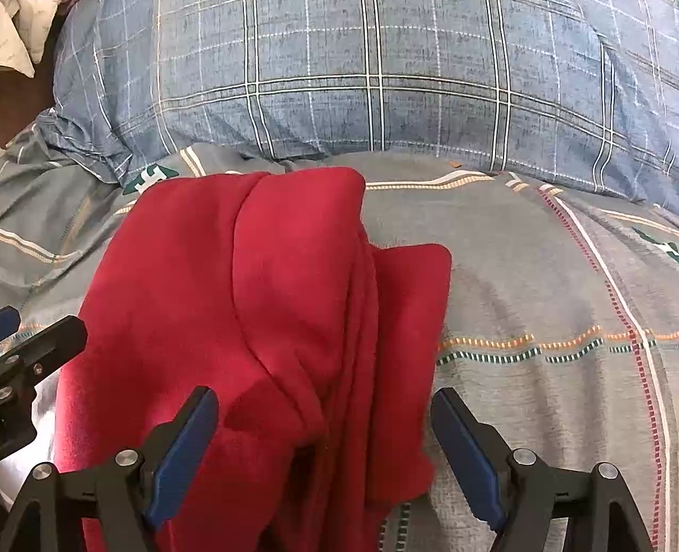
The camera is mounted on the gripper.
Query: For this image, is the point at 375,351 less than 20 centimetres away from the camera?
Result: Yes
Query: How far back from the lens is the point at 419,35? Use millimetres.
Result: 307 millimetres
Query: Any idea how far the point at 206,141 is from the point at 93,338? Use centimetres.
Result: 35.2 centimetres
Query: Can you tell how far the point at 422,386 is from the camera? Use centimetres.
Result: 13.5 centimetres
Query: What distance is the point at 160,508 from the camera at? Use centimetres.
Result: 5.4 centimetres
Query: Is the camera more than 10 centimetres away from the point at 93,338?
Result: Yes
